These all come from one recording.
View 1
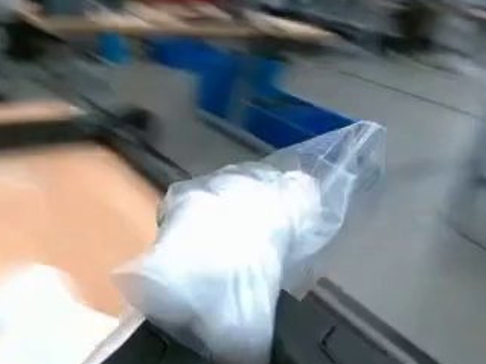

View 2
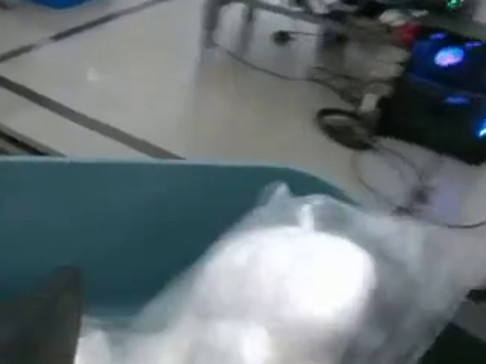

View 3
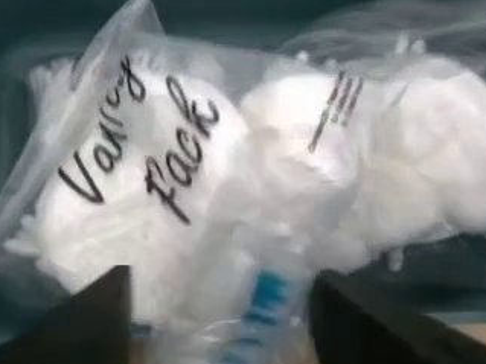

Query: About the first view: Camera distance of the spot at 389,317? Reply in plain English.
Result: The spot at 389,317 is at a depth of 1.90 metres.
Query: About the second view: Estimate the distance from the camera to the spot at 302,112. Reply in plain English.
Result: The spot at 302,112 lies at roughly 2.28 metres from the camera.
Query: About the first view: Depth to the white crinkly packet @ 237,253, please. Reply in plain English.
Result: The estimated depth of the white crinkly packet @ 237,253 from the camera is 0.08 metres.
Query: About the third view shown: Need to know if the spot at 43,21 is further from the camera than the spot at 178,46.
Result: Yes.
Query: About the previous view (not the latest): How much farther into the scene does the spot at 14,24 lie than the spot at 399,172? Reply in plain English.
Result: Depth-wise, the spot at 14,24 exceeds the spot at 399,172 by 0.51 metres.
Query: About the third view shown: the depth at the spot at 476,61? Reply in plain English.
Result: The spot at 476,61 is at a depth of 0.17 metres.
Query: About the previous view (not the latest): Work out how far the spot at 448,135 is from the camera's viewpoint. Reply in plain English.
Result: The depth of the spot at 448,135 is 2.18 metres.
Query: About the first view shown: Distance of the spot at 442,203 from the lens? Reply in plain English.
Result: The distance from the camera to the spot at 442,203 comes out to 2.99 metres.
